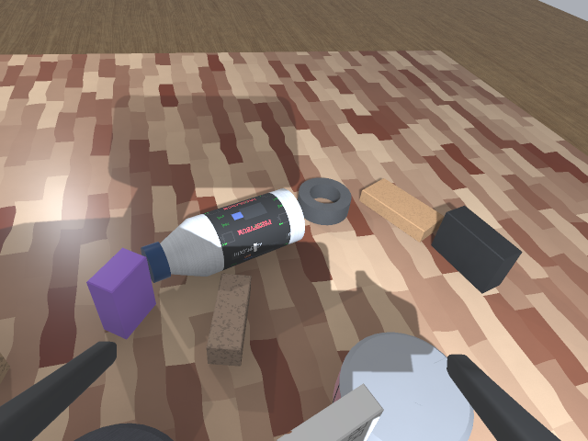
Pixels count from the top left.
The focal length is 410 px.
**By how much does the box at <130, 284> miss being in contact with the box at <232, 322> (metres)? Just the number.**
0.05

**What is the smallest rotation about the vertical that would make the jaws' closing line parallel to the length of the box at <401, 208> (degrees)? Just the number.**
45

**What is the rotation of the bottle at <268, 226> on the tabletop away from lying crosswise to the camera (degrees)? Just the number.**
33

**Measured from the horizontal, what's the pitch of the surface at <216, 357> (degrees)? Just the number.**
90

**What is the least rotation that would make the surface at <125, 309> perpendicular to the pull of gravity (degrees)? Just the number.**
90

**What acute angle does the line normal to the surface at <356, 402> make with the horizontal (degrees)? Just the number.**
90

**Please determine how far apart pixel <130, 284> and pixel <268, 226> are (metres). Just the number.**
0.12

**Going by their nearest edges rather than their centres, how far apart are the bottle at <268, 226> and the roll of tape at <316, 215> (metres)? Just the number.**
0.03

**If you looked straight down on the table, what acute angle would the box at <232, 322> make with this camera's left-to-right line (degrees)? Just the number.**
88

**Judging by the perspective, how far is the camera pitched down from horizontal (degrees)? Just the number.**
42

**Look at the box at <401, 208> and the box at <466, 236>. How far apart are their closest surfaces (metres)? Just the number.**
0.01

